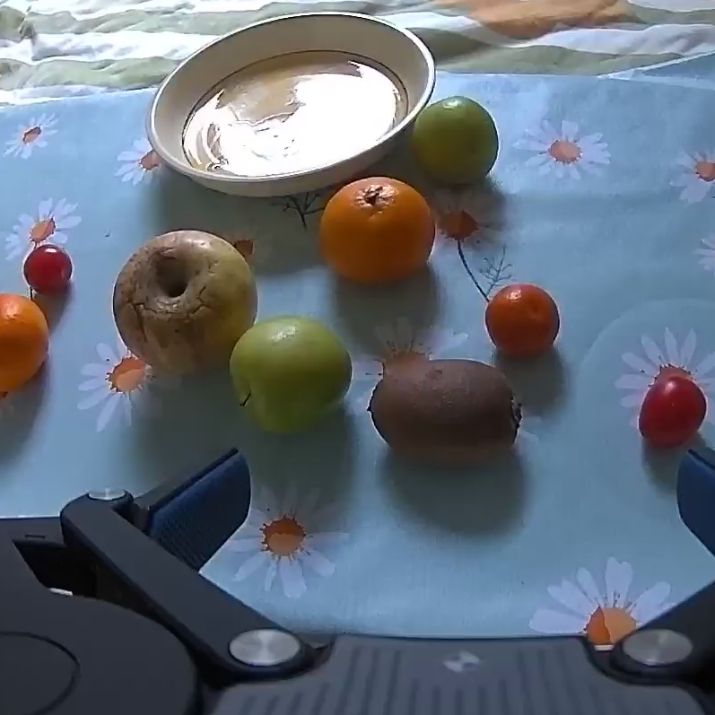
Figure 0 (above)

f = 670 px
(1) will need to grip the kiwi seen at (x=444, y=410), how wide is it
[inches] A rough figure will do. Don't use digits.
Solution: two inches
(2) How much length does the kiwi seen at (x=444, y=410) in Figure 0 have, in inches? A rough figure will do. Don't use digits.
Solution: three inches
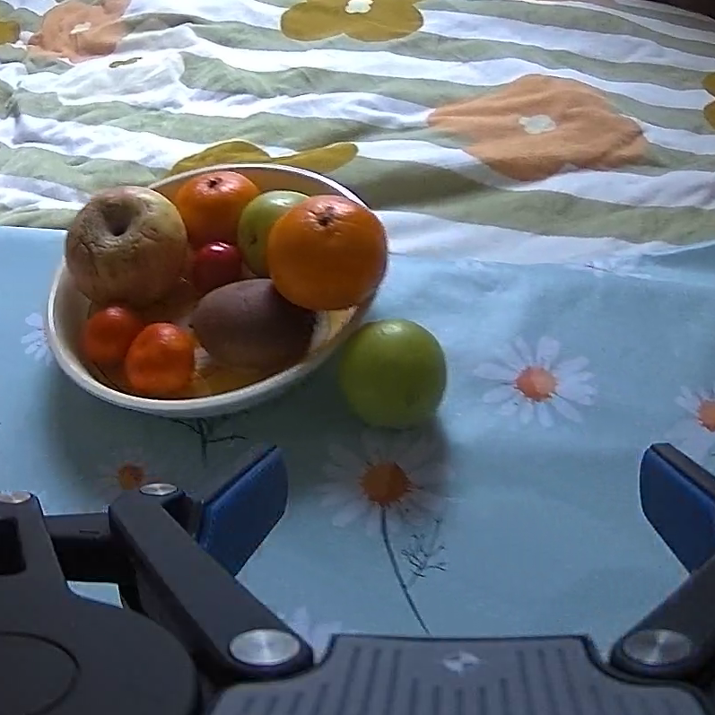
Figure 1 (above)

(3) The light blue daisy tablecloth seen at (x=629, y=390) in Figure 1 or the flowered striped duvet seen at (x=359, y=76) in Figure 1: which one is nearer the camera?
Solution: the light blue daisy tablecloth
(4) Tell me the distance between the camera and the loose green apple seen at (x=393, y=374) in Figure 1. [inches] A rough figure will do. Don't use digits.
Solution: twelve inches
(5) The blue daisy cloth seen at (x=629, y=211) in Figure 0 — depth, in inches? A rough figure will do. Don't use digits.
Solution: sixteen inches
